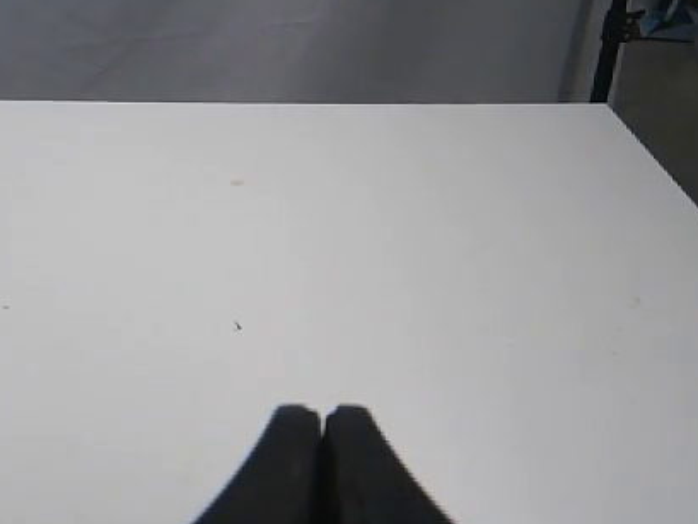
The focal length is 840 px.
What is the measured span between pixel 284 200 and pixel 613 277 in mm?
208

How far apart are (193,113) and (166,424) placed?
344 millimetres

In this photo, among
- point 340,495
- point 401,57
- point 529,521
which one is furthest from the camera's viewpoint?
point 401,57

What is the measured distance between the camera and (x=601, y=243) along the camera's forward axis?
0.528 meters

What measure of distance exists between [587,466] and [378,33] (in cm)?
92.0

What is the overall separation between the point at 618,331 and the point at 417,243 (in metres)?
0.128

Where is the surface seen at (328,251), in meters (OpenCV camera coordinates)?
(-0.012, -0.006, 0.498)

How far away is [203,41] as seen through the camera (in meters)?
1.154

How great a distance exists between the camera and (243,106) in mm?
670

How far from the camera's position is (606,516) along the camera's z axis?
1.133ft

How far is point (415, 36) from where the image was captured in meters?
1.202

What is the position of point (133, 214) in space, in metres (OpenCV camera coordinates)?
(-0.134, -0.030, 0.520)

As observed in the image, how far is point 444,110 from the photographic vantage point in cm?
69.2

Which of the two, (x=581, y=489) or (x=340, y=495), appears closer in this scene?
(x=340, y=495)

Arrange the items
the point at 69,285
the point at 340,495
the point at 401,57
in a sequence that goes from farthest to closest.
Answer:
the point at 401,57, the point at 69,285, the point at 340,495

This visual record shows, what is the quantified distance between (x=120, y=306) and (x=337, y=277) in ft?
0.396

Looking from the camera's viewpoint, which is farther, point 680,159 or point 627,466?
point 680,159

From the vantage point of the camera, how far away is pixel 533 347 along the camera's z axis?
435 millimetres

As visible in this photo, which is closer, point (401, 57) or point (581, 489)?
point (581, 489)

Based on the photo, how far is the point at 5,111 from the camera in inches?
24.95

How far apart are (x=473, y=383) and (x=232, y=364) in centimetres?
11.7

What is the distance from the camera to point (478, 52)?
1231 millimetres

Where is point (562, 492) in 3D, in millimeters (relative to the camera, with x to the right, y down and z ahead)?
(88, 96, 354)
